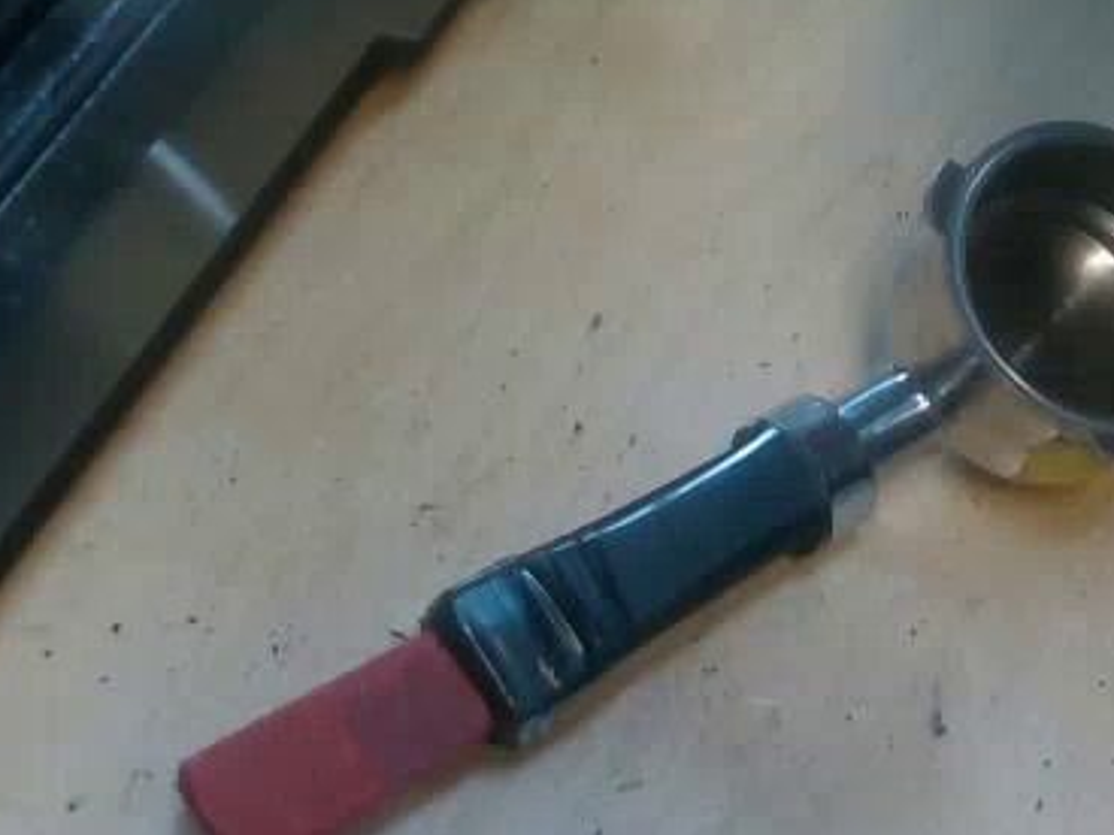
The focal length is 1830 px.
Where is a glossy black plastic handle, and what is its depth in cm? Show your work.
Location: (555, 615)
Endpoints: (473, 675), (818, 461)
Span in pixels = sqrt((818 - 473)^2 + (675 - 461)^2) = 406 px
Physical span: about 7.1 cm
Depth = focal length * physical span / span in pixels = 1830 * 7.1 / 406 = 32.0 cm
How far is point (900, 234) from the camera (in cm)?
37.5
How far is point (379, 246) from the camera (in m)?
0.359
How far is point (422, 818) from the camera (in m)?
0.310
